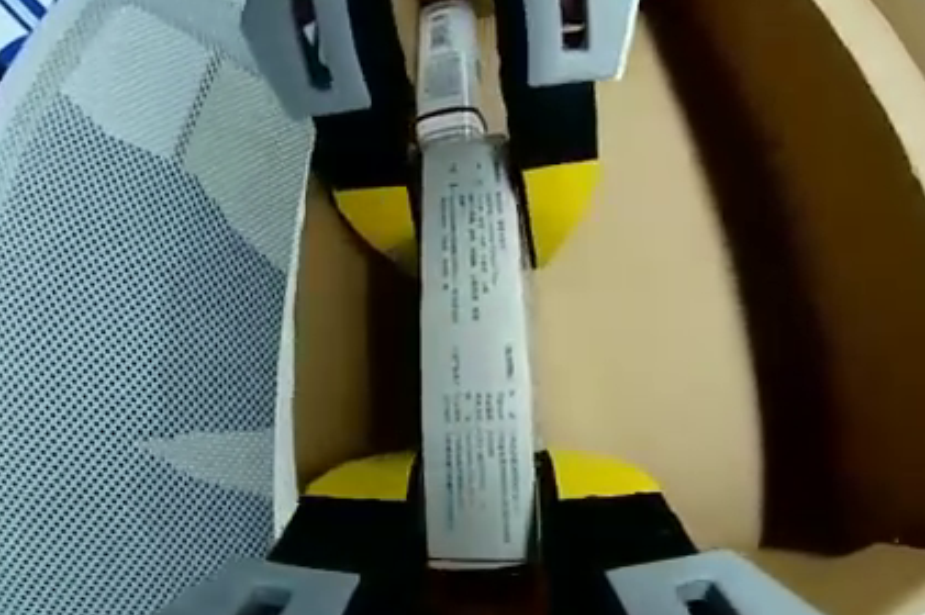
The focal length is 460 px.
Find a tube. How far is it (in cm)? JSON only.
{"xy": [477, 367], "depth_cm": 11.3}
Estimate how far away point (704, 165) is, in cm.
17.9
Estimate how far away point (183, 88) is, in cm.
21.1
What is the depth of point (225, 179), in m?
0.227
